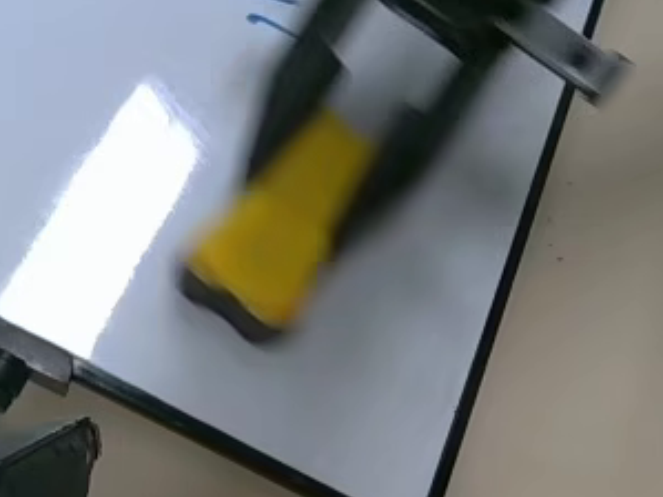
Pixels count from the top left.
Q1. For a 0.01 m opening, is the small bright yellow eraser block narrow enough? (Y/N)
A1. N.

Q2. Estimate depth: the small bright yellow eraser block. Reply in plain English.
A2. It's about 0.198 m away.

